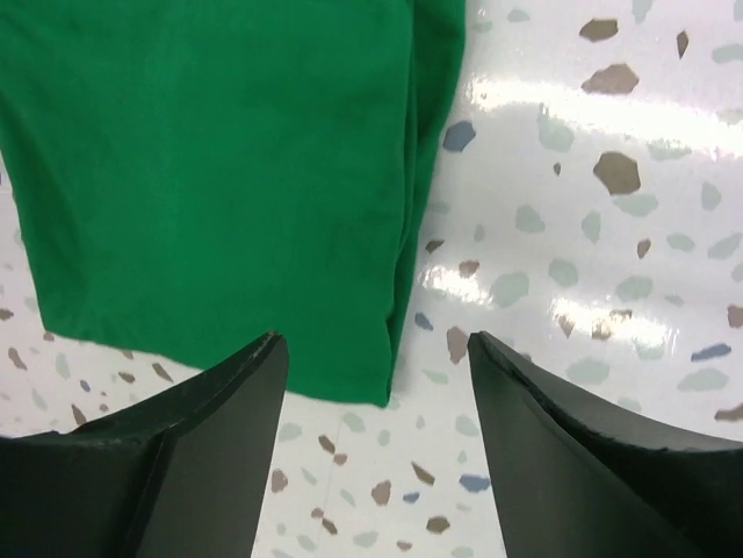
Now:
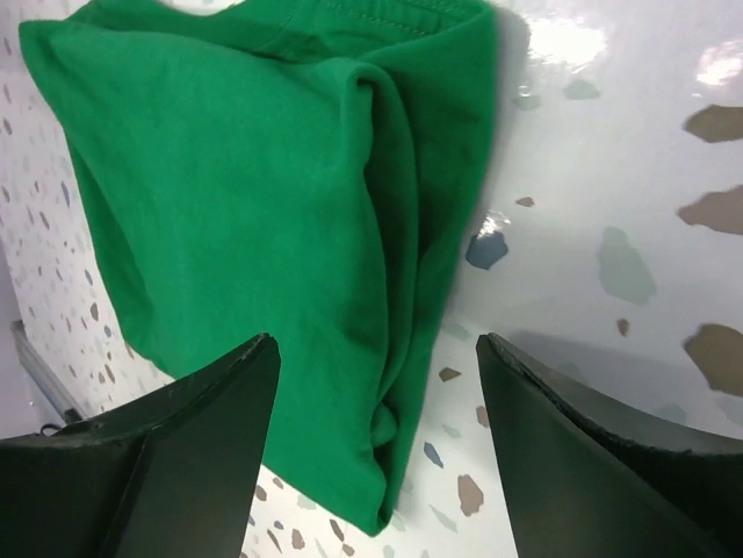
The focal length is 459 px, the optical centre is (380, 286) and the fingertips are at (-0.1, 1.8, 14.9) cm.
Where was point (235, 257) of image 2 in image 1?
[247, 170]
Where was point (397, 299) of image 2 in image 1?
[408, 181]
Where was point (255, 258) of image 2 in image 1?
[273, 166]
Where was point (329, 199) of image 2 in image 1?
[379, 82]
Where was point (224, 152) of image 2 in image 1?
[242, 63]
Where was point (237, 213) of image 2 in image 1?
[253, 126]
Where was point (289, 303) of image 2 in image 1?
[309, 200]
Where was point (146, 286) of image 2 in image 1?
[90, 248]
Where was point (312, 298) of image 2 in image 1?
[337, 187]
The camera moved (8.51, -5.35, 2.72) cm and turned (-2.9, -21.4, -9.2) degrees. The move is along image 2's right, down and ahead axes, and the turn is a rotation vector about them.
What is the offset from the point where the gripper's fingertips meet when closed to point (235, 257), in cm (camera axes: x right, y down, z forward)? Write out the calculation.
Same point in image 1: (247, 170)
Lens distortion: small
With the camera's turn undone = (247, 170) rotated by (2.9, 21.4, 9.2) degrees = (443, 143)
Shift in x = 443 - 235 = 208 px
Pixels from centre = 443 - 380 = 63 px
Depth = (focal length * move right - pixels from centre * move ahead) / shift = (459 * 8.51 - 63 * 2.72) / 208 = (3906.09 - 171.36) / 208 = 3734.73 / 208 = 18.0 cm
Right of the camera = (x - centre x) * depth / focal length = (235 - 380) * 18.0 / 459 = -5.7 cm
Down from the camera = (y - centre y) * depth / focal length = (257 - 286) * 18.0 / 459 = -1.1 cm
Offset = (right, down, depth) - fingertips = (-5.7, -1.1, 18.0) - (-0.1, 1.8, 14.9) = (-5.6, -2.9, 3.1) cm
If I closed now, would that point be between the fingertips? no
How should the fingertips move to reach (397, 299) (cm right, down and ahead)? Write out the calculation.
Same point in image 1: (408, 181)
Lens distortion: small
With the camera's turn undone = (408, 181) rotated by (2.9, 21.4, 9.2) degrees = (616, 165)
Shift in x = 616 - 397 = 219 px
Pixels from centre = 616 - 380 = 236 px
Depth = (focal length * move right - pixels from centre * move ahead) / shift = (459 * 8.51 - 236 * 2.72) / 219 = (3906.09 - 641.92) / 219 = 3264.17 / 219 = 14.9 cm
Right of the camera = (x - centre x) * depth / focal length = (397 - 380) * 14.9 / 459 = 0.6 cm
Down from the camera = (y - centre y) * depth / focal length = (299 - 286) * 14.9 / 459 = 0.4 cm
Offset = (right, down, depth) - fingertips = (0.6, 0.4, 14.9) - (-0.1, 1.8, 14.9) = (0.7, -1.4, 0.0) cm
If I closed now, would that point be between the fingertips? maybe
